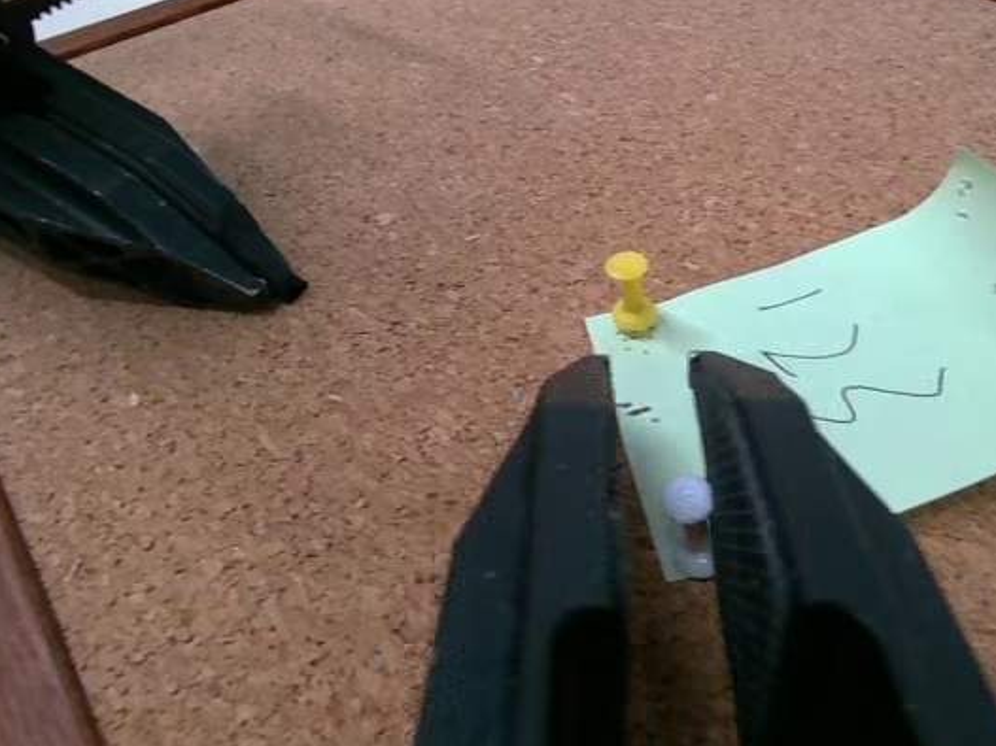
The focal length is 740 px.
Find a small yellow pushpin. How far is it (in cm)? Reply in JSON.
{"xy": [628, 289], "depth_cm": 11.9}
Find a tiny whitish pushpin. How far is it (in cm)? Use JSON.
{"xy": [685, 507], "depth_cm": 8.8}
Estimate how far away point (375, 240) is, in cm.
15.0
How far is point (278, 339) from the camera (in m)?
0.132
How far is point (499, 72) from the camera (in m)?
0.201
